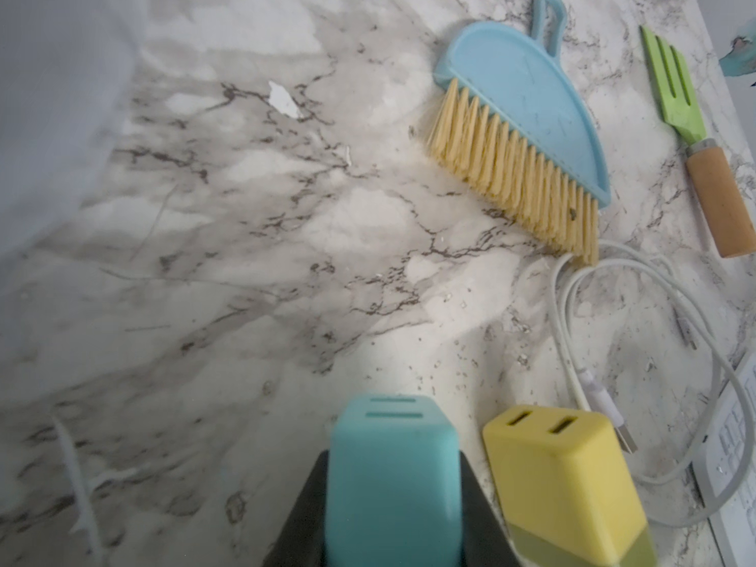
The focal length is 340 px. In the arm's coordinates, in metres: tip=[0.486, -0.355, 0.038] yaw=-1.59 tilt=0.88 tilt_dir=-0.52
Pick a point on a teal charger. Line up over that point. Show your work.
Teal charger: pixel (393, 463)
Spot straight below the gripper: (355, 451)
Error right in the picture ≈ -0.015 m (measured parallel to the ground, though from here the point appears right of the landing spot)
Error up in the picture ≈ 0.008 m (measured parallel to the ground, though from here the point appears below the landing spot)
Picture right, in the arm's axes = (cos(yaw), sin(yaw)) = (cos(-1.59), sin(-1.59)) = (-0.019, -1.000)
Picture up, in the arm's axes = (-sin(yaw), cos(yaw)) = (1.000, -0.019)
Move = error right · picture right + error up · picture up = -0.015 · (-0.019, -1.000) + 0.008 · (1.000, -0.019) = (0.008, 0.015) m
New position = tip + move = (0.486, -0.355) + (0.008, 0.015) = (0.494, -0.340) m
Distance to move = √(0.008² + 0.015²) = 0.017 m
Already lined up (within 0.02 m)? 0.017 < 0.02, so yes
